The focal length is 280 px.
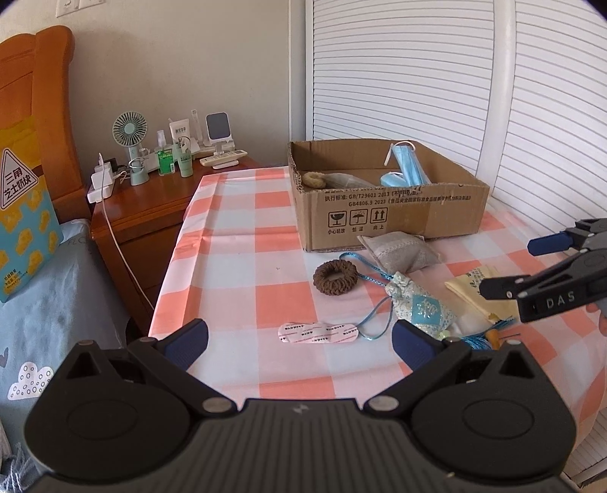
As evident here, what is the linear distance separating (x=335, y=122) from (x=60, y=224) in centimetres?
95.3

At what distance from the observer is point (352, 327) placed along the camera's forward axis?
0.241m

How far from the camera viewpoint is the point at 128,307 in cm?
64.2

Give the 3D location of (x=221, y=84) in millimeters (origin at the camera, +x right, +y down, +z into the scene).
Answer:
(-279, -606, 848)

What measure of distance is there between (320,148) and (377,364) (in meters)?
0.406

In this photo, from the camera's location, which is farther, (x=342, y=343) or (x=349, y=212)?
(x=349, y=212)

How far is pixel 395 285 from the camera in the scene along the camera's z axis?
26.0 cm

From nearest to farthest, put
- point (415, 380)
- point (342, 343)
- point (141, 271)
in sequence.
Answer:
point (415, 380) < point (342, 343) < point (141, 271)

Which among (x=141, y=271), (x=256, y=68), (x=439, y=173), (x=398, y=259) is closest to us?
(x=398, y=259)

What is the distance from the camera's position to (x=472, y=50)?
416mm

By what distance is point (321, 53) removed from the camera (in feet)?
2.763

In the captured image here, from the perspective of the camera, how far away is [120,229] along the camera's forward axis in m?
0.533

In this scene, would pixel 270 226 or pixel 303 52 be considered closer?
pixel 270 226

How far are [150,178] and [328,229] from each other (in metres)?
0.644

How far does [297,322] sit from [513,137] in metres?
0.547

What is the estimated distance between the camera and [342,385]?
7.74 inches

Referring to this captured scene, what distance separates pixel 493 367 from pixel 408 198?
0.868ft

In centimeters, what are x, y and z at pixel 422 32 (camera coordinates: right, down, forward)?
(30.9, -56.1, 49.6)

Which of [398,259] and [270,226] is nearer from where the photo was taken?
[398,259]

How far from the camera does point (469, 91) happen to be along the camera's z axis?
47.9 centimetres

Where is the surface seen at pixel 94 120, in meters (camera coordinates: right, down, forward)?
(-0.671, -0.439, 0.663)

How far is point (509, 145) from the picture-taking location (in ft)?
1.397

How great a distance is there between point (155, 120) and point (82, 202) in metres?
0.387
